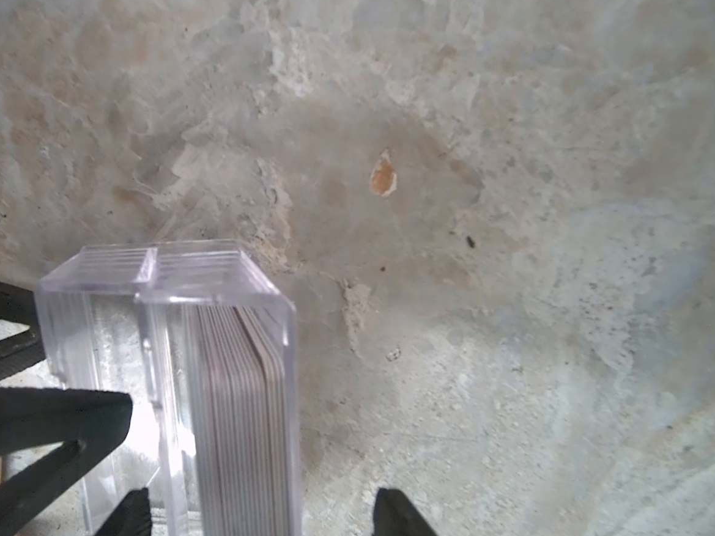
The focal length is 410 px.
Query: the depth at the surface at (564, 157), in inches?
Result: 5.5 in
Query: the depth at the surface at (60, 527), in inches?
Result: 6.1 in
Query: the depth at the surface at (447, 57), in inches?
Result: 5.2 in
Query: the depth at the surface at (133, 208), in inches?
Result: 5.2 in
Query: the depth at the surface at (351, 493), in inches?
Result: 6.2 in
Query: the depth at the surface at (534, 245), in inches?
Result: 5.7 in
